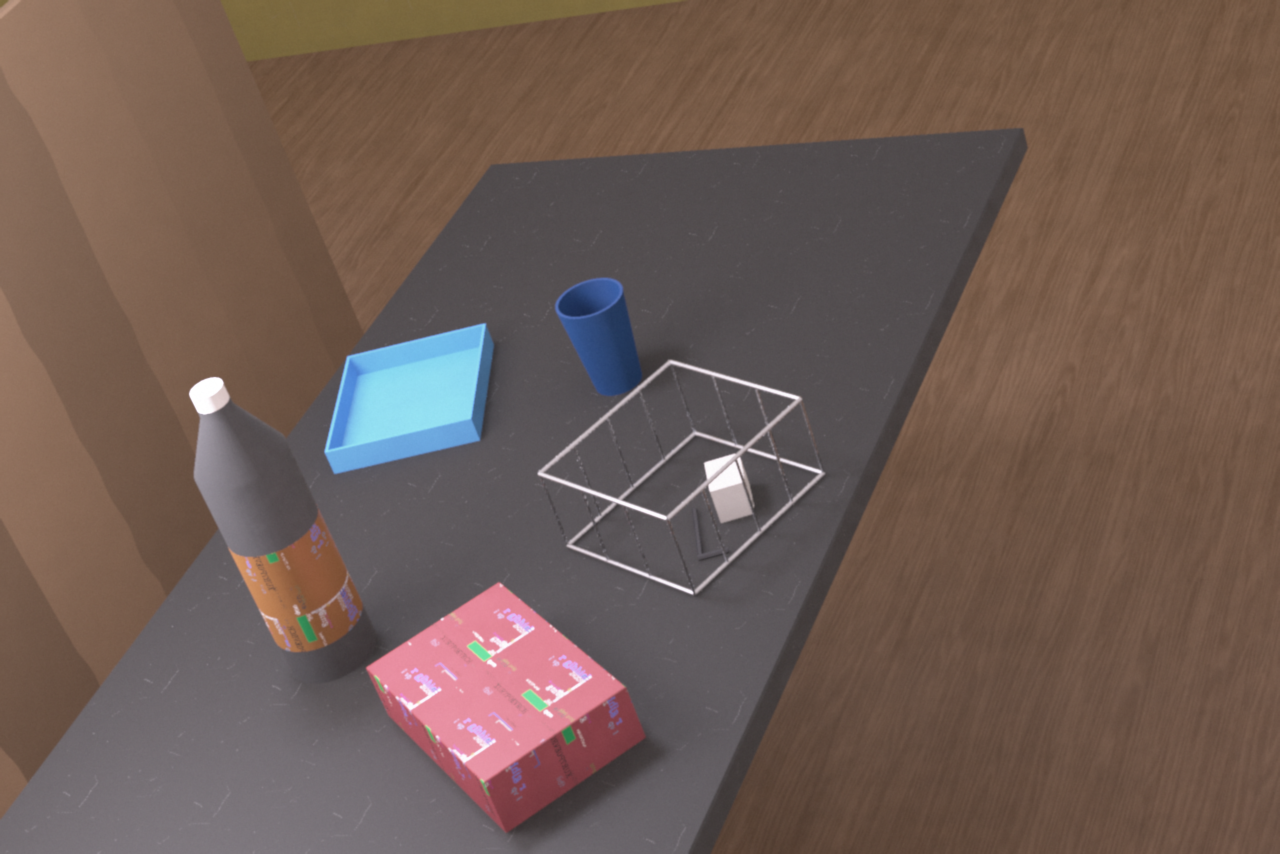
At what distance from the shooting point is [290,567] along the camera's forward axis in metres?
2.100

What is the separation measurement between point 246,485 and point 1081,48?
2637 mm

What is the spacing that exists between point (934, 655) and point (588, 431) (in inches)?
39.60

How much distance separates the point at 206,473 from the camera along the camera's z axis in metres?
2.055

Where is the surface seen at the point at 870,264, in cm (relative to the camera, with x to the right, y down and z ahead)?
(24.5, -17.3, 248.8)

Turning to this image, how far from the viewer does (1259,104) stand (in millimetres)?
3954

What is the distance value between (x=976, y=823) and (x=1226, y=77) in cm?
176.6

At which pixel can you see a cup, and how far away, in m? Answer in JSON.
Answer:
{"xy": [601, 334], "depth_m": 2.375}

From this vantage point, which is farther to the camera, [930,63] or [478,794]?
[930,63]

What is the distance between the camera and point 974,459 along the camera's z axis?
3.388 meters

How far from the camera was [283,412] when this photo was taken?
120.71 inches

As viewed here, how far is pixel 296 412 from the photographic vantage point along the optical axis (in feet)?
10.144

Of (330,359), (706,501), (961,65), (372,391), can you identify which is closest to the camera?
(706,501)

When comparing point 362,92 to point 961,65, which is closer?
point 961,65

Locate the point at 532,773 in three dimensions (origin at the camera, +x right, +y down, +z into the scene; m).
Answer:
(-0.089, 0.285, 1.926)

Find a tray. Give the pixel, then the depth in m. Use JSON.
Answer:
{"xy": [411, 399], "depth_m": 2.533}

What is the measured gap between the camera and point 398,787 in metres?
2.022

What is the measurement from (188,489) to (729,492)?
958mm

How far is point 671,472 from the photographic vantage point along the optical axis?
2285 mm
